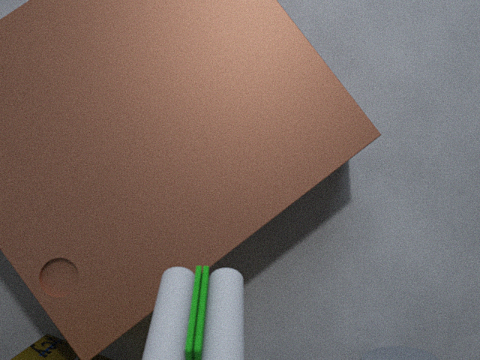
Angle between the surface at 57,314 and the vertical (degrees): 90
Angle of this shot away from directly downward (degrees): 6
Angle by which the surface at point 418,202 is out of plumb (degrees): 90
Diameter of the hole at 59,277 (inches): 0.8
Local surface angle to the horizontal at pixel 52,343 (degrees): 90
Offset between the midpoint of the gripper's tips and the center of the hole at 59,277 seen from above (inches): 3.1
